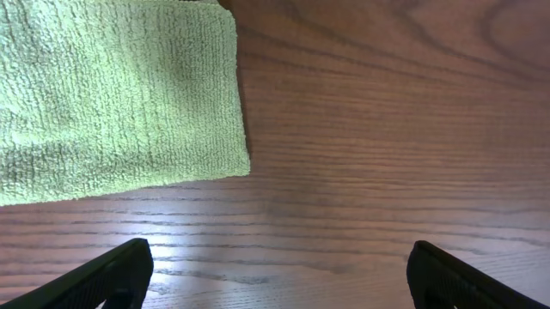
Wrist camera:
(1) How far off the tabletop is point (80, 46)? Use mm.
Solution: 40
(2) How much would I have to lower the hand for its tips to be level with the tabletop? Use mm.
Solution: 143
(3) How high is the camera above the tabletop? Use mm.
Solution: 227
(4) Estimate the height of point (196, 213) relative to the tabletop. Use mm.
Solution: 0
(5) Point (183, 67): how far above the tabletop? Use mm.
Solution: 35
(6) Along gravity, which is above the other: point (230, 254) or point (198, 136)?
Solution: point (198, 136)
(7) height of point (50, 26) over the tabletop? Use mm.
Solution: 45
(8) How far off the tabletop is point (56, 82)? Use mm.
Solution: 41
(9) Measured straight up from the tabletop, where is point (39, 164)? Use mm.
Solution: 40
